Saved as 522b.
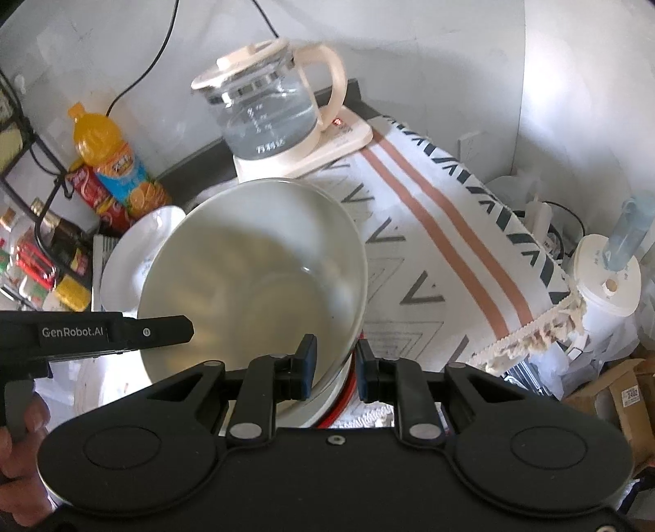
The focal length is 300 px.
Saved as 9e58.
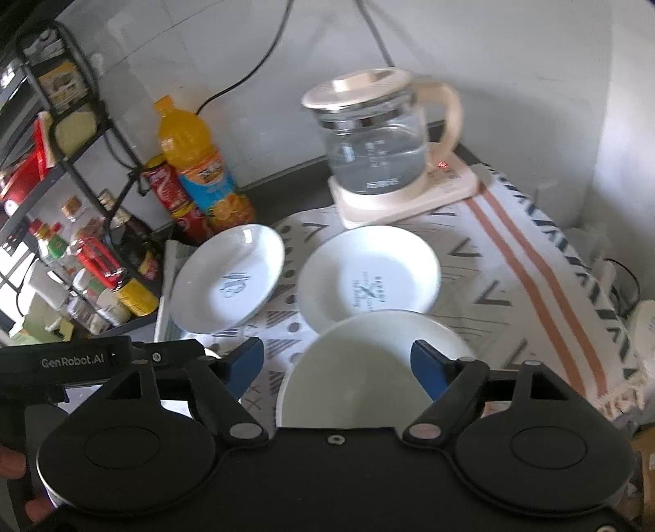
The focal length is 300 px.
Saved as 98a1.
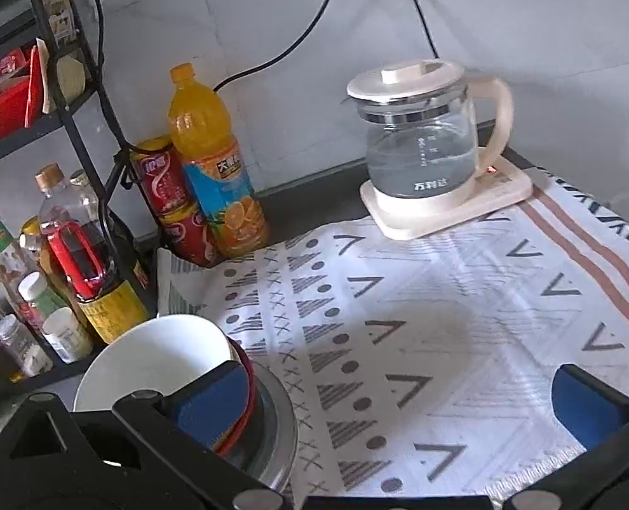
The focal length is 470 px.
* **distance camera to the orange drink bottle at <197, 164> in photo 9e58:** 42.8 cm
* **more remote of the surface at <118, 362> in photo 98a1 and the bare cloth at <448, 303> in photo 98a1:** the bare cloth at <448, 303> in photo 98a1
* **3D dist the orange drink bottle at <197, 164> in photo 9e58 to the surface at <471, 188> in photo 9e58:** 43.2 cm
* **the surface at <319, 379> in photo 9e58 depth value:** 25.3 cm
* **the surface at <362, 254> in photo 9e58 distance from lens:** 42.5 cm
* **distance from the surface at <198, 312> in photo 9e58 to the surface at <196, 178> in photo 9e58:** 21.4 cm
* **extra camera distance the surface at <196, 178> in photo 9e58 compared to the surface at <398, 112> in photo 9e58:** 8.9 cm
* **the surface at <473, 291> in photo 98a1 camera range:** 51.8 cm
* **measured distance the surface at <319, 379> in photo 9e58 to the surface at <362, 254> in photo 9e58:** 21.3 cm
